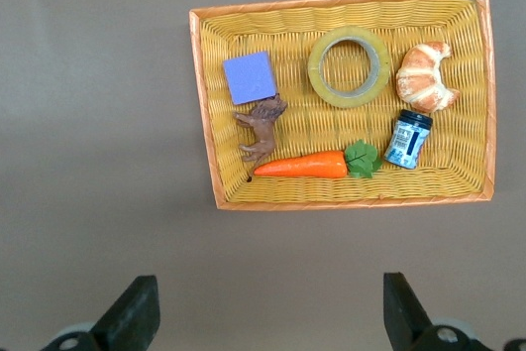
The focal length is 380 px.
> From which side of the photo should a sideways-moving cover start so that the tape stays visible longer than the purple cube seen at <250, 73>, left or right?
Left.
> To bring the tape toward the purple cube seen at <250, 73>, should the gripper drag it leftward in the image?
Yes.
